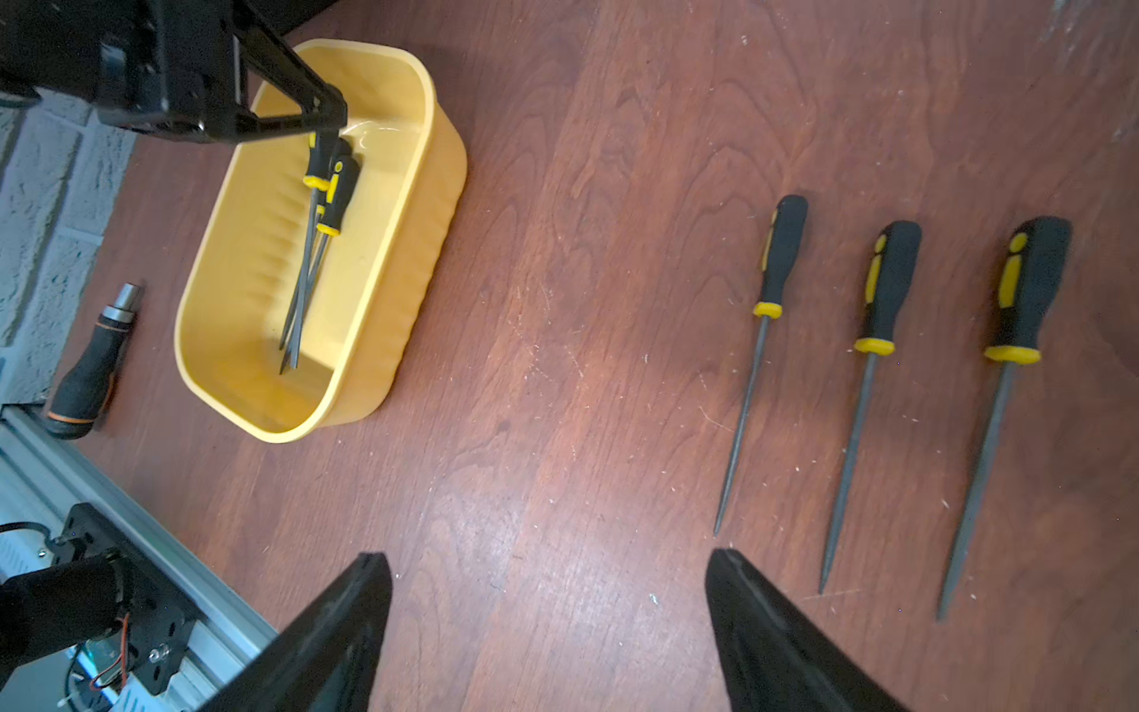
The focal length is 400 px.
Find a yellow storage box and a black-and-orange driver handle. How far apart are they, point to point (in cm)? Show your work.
Yellow storage box: pixel (381, 256), depth ≈ 23.4 cm
Black-and-orange driver handle: pixel (80, 399), depth ≈ 39.2 cm
Gap in the image plane ≈ 37.6 cm
Depth gap = 39.2 − 23.4 = 15.8 cm
Distance = √(gap in the image plane² + depth gap²) = √(37.6² + 15.8²) = 40.8 cm
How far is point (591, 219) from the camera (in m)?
0.261
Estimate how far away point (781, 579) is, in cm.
20.5
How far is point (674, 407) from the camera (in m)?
0.231
